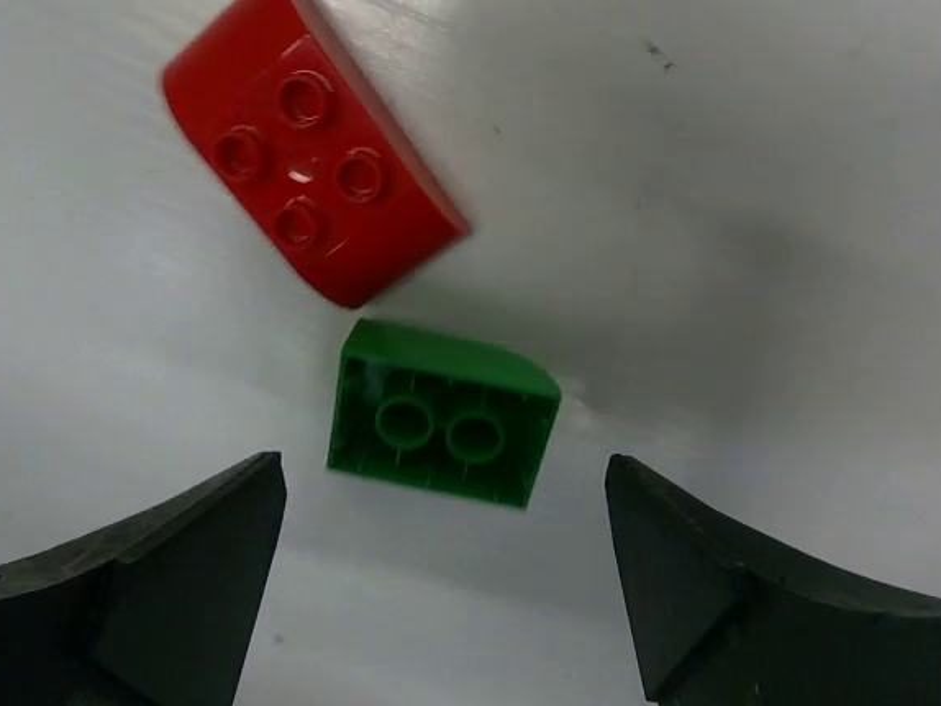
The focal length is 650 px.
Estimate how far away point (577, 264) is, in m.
0.144
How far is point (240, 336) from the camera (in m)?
0.156
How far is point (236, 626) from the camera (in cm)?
12.2
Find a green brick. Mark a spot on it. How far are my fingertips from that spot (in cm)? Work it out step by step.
Where the fingertips would meet: pixel (443, 471), depth ≈ 14.9 cm
Green brick: pixel (438, 413), depth ≈ 14.2 cm
Ahead = object depth - fingertip depth = 14.2 - 14.9 = -0.7 cm
Right of the fingertips ≈ -0.1 cm
Down from the fingertips ≈ -1.4 cm
Distance = √(ahead² + right² + down²) = √((-0.7)² + (-0.1)² + (-1.4)²) = 1.6 cm
